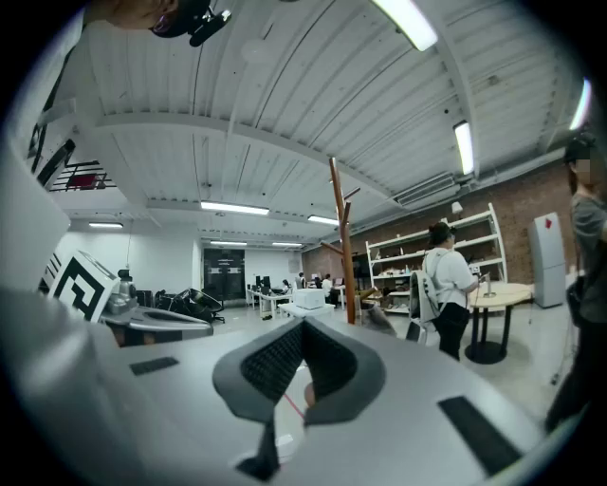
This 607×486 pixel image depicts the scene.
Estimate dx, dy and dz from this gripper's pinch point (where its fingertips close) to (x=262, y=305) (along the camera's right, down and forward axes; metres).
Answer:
(-1.271, 1.801, 3.918)

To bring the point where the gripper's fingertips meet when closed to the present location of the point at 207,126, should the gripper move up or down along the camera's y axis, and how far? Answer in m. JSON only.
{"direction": "up", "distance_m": 1.240}

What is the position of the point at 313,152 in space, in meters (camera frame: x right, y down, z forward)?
(0.116, -1.219, 1.725)

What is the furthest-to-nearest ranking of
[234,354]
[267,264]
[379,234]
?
[267,264]
[379,234]
[234,354]

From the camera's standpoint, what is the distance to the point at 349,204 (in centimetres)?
43.6

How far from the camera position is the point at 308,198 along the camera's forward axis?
3026 millimetres

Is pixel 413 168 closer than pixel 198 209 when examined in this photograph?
Yes

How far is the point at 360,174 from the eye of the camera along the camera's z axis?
89.08 inches

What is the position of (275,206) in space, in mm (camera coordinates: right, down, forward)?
(-678, -861, 3225)

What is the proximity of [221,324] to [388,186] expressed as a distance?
525.5 cm

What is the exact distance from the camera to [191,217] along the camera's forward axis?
3.101 meters

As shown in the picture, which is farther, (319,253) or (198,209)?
(319,253)

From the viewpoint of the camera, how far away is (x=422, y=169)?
2036 mm

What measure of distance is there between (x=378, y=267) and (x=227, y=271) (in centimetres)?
508.6

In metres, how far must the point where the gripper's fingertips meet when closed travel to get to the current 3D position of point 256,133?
1.827

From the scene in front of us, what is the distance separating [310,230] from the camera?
4971 mm

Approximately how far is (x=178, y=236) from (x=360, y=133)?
4502 mm

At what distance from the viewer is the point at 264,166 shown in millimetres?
1962

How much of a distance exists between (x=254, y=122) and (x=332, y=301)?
16.363ft

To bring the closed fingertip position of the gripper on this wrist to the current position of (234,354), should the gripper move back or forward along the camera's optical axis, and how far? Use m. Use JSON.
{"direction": "back", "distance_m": 0.043}

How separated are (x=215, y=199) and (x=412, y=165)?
12.361 feet

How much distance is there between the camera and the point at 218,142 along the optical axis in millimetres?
1395

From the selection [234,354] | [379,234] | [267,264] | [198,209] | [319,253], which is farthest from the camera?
[319,253]

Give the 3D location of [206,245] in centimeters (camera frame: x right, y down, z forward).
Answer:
(-362.3, 6.7, 467.3)

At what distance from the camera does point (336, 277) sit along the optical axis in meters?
5.311

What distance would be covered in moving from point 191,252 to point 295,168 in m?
3.368

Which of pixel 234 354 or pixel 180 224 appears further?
pixel 180 224
